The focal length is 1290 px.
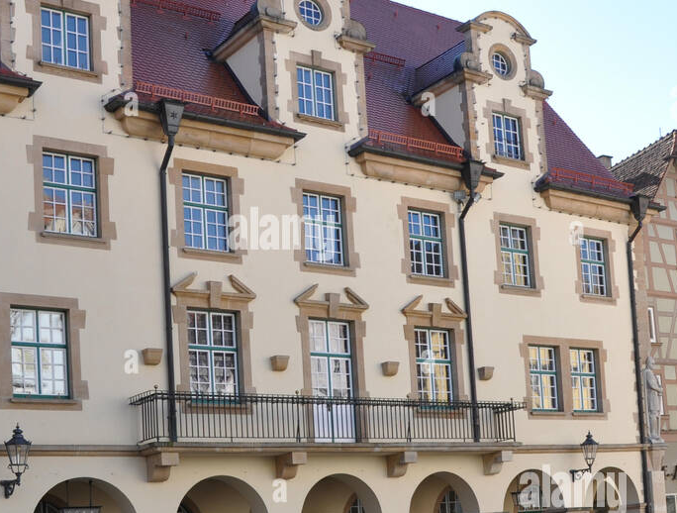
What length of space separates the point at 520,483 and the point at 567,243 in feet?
19.5

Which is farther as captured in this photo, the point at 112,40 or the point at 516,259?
the point at 516,259

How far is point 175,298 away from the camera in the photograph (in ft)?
78.4

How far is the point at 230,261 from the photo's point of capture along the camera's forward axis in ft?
82.1

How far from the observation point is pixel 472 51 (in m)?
30.6

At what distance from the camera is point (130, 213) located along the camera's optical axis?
23699mm

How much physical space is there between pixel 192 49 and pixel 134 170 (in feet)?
15.0

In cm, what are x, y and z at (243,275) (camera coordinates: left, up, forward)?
(185, -38, 2517)

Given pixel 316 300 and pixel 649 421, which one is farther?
pixel 649 421

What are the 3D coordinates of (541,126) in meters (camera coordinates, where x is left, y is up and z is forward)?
(-4.95, 3.17, 31.74)

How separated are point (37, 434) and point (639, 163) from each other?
2478 cm

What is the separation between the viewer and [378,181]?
27.9 metres

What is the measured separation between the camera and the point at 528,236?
101ft

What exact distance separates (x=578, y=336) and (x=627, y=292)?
2.39m

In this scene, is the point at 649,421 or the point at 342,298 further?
the point at 649,421

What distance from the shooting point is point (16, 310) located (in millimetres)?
22011

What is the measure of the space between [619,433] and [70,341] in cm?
1489

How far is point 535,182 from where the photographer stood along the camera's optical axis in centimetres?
3108

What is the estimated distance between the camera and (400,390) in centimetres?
2715

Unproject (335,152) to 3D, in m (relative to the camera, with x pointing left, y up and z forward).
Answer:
(0.08, 2.21, 27.34)

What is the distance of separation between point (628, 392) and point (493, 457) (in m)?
5.55
